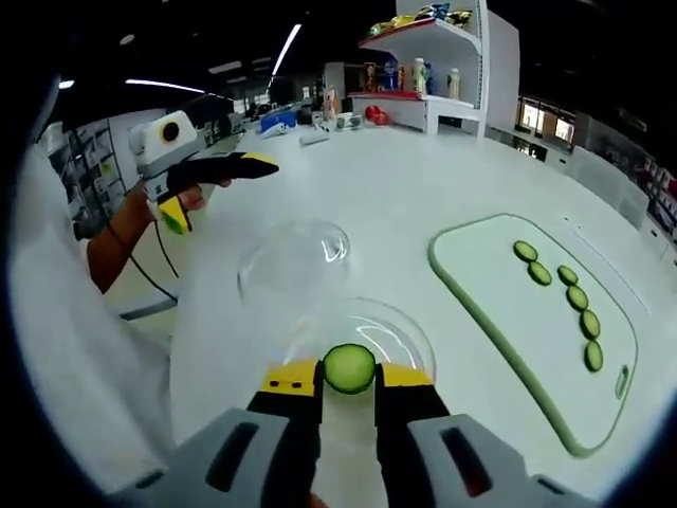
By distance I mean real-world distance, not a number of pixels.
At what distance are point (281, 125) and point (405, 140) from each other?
0.561 metres

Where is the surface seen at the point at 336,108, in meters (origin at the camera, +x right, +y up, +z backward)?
(-0.087, 0.827, -1.062)

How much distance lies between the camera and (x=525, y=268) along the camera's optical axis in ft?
0.593

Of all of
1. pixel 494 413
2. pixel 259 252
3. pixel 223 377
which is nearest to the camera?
pixel 494 413

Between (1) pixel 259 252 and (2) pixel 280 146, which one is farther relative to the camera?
(2) pixel 280 146

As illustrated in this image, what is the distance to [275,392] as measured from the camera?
0.071 meters

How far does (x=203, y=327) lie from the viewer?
0.152 metres

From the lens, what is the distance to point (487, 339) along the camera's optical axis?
138 millimetres

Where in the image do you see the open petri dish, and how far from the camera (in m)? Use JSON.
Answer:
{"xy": [365, 332], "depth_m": 0.152}

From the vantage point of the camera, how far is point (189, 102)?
3864mm

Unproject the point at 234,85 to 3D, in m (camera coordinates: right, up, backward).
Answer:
(-3.284, 4.721, -4.187)

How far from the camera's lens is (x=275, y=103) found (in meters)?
4.992

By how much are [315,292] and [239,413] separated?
132 millimetres

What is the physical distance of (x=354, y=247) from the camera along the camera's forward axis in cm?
22.6

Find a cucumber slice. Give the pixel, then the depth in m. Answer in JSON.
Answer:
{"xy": [348, 369], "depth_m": 0.112}

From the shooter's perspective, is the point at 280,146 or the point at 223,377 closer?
the point at 223,377

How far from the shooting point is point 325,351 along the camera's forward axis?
0.462ft

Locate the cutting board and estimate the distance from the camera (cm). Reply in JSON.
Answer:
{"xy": [497, 302], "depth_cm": 15.5}

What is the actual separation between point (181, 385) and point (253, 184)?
36.7 cm

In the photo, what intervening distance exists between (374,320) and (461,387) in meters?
0.081
